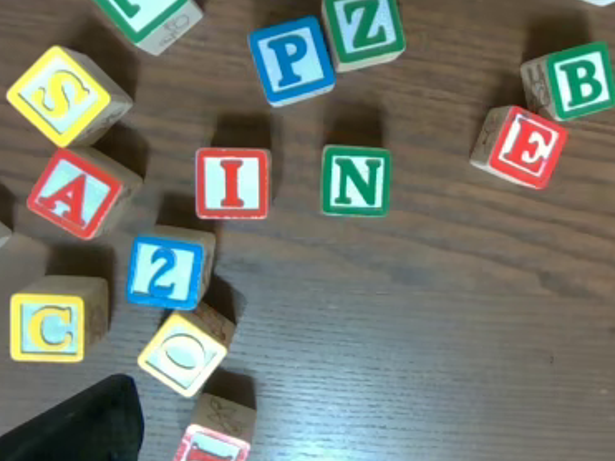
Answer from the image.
[request] The blue-lettered cube @ (289, 52): how wide? Reply in plain English.
[reply] I'd say 3 cm.
